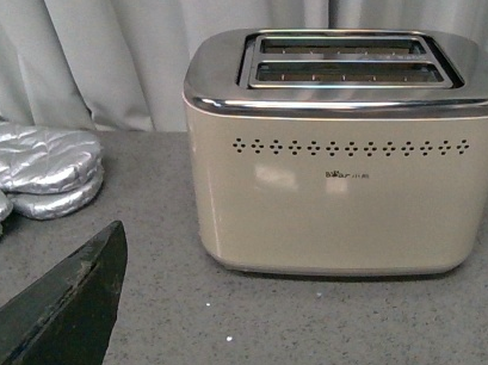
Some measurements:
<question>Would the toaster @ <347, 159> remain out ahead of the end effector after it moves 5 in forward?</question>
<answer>Yep</answer>
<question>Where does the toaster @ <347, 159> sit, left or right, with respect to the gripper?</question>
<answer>The toaster @ <347, 159>? right.</answer>
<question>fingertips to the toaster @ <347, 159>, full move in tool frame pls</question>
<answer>It's 1.7 in to the right, 4.7 in down and 8.1 in forward.</answer>
